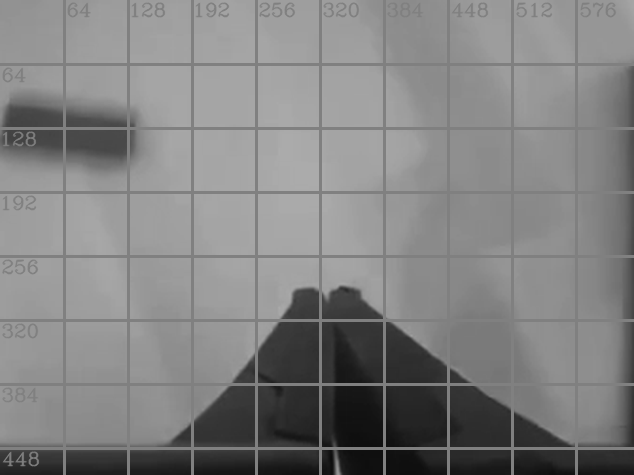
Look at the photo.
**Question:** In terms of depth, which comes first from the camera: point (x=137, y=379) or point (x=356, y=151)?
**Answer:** point (x=137, y=379)

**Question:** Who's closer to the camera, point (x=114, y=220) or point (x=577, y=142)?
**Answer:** point (x=114, y=220)

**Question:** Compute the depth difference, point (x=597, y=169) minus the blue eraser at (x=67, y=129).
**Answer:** 7.0 cm

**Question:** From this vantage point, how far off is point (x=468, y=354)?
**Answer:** 26.1 cm

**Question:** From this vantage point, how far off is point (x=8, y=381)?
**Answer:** 21.1 cm

